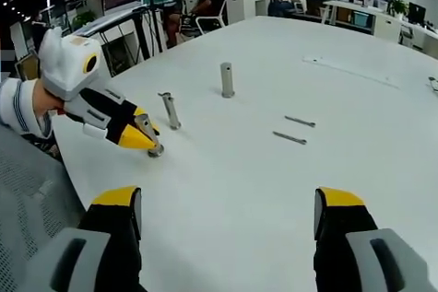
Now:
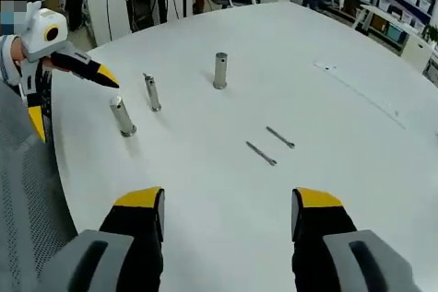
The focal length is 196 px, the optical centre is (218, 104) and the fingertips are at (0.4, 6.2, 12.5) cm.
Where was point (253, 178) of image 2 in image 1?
[291, 159]
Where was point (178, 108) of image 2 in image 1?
[197, 122]
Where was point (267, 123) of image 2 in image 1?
[284, 113]
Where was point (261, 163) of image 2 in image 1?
[293, 145]
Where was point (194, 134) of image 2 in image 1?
[222, 139]
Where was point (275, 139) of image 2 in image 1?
[296, 124]
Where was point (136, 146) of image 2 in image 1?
[168, 164]
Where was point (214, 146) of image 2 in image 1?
[245, 144]
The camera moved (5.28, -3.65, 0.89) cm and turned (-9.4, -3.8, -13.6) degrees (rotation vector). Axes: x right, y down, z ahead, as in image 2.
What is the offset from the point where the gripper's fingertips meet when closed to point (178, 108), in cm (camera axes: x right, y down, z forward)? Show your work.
Match in image 1: (197, 122)
Lens distortion: small
Corrected for the turn = (197, 122) rotated by (9.4, 3.8, 13.6) degrees = (210, 86)
Shift in x = 210 - 178 = 32 px
Pixels from centre = 210 - 218 = -8 px
Depth = (focal length · move right - pixels from centre · move ahead) / shift = (196 · 5.28 - (-8) · 0.89) / 32 = (1034.88 - (-7.12)) / 32 = 1042 / 32 = 32.6 cm
Right of the camera = (x - centre x) · depth / focal length = (178 - 218) · 32.6 / 196 = -6.7 cm
Down from the camera = (y - centre y) · depth / focal length = (108 - 104) · 32.6 / 196 = 0.7 cm
Offset = (right, down, depth) - fingertips = (-6.7, 0.7, 32.6) - (0.4, 6.2, 12.5) = (-7.1, -5.5, 20.1) cm
Between the fingers? no
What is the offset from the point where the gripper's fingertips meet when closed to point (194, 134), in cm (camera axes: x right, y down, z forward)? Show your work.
Match in image 1: (222, 139)
Lens distortion: small
Corrected for the turn = (222, 139) rotated by (9.4, 3.8, 13.6) degrees = (230, 108)
Shift in x = 230 - 194 = 36 px
Pixels from centre = 230 - 218 = 12 px
Depth = (focal length · move right - pixels from centre · move ahead) / shift = (196 · 5.28 - 12 · 0.89) / 36 = (1034.88 - 10.68) / 36 = 1024.2 / 36 = 28.5 cm
Right of the camera ≈ -3.5 cm
Down from the camera ≈ 4.5 cm
Offset = (right, down, depth) - fingertips = (-3.5, 4.5, 28.5) - (0.4, 6.2, 12.5) = (-3.9, -1.7, 16.0) cm
Between the fingers? no
